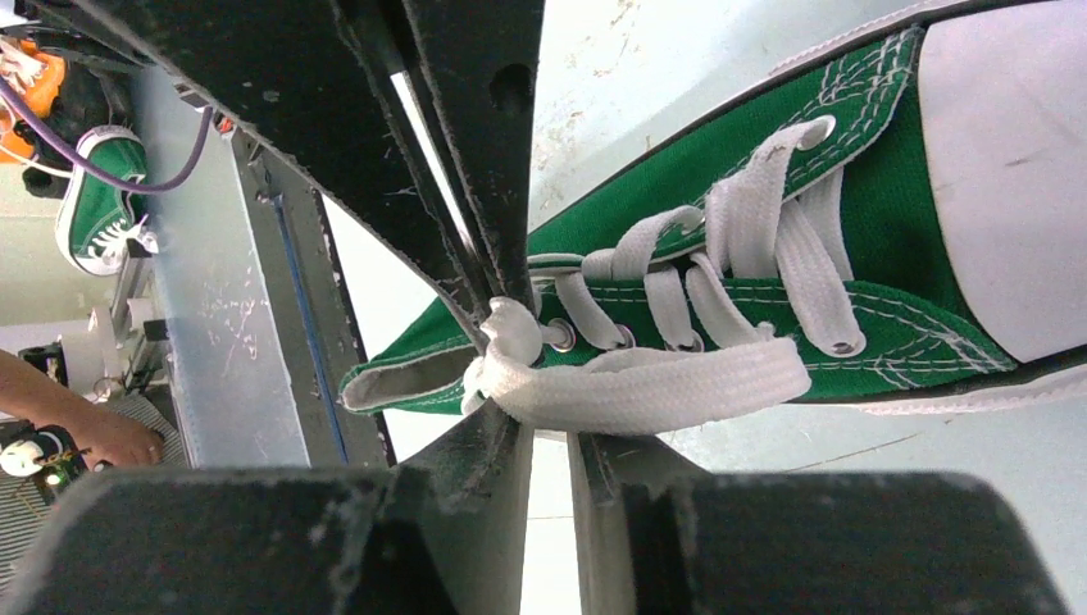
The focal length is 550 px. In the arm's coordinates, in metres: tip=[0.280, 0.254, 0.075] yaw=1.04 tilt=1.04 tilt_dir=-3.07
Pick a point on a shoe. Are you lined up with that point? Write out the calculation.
Shoe: pixel (862, 278)
Going straight down, the gripper lands at: (680, 344)
Gap right in the picture ≈ 0.070 m
Gap up in the picture ≈ 0.026 m
Picture right, in the arm's axes = (cos(yaw), sin(yaw)) = (cos(1.04), sin(1.04)) = (0.506, 0.862)
Picture up, in the arm's axes = (-sin(yaw), cos(yaw)) = (-0.862, 0.506)
Move = gap right × picture right + gap up × picture up = 0.070 × (0.506, 0.862) + 0.026 × (-0.862, 0.506) = (0.013, 0.073) m
New position = tip + move = (0.280, 0.254) + (0.013, 0.073) = (0.293, 0.327) m
Distance to move = √(0.013² + 0.073²) = 0.074 m
Lined up (within 0.02 m)? 0.074 ≥ 0.02, so no
